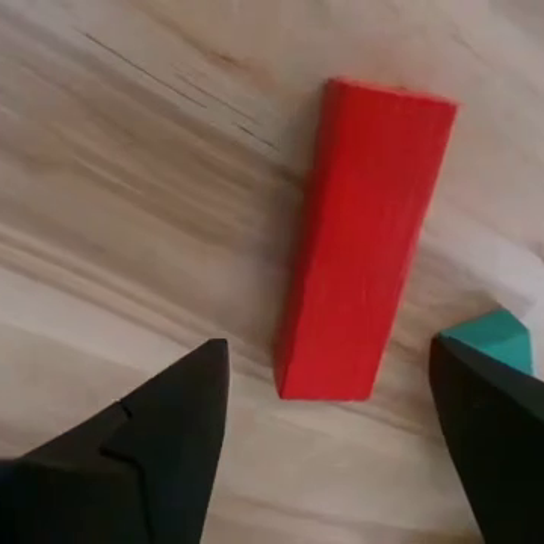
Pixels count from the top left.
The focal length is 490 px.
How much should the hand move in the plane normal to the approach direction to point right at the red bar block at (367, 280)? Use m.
Right 0.011 m, up 0.008 m.

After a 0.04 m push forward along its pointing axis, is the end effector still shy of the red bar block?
No.

